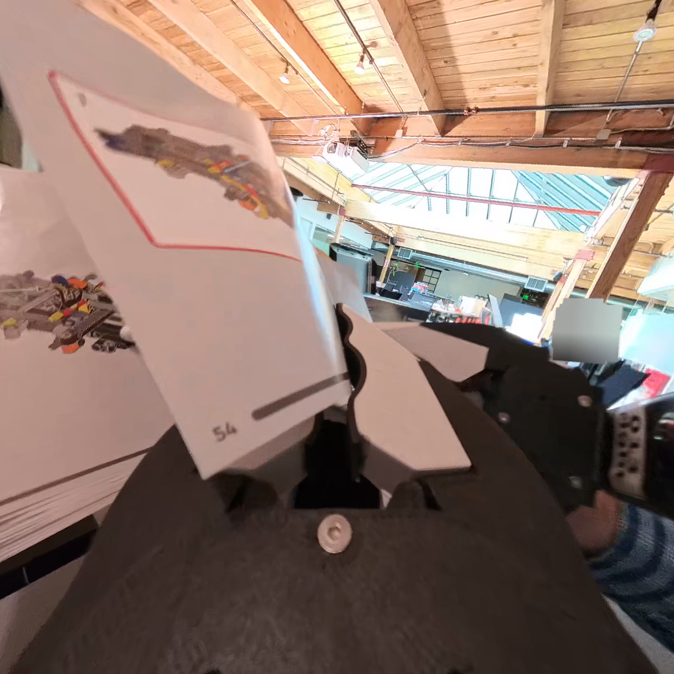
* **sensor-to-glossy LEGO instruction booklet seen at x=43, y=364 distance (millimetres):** 146
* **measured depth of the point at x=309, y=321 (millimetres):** 86
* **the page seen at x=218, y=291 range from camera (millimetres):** 66
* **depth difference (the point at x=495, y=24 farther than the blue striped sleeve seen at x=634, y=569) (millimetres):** 2354
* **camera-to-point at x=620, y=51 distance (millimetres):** 2442
